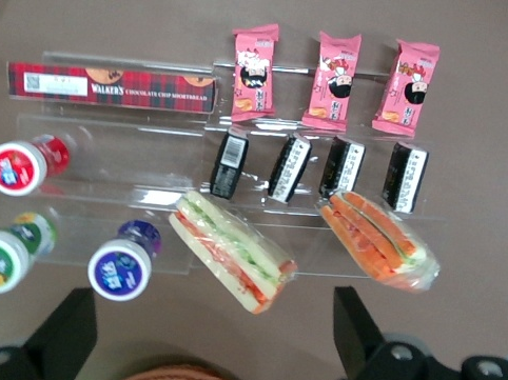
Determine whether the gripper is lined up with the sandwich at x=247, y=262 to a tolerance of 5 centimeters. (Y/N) N
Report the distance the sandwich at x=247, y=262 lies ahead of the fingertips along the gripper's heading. about 205 millimeters
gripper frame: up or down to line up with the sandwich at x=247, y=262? down
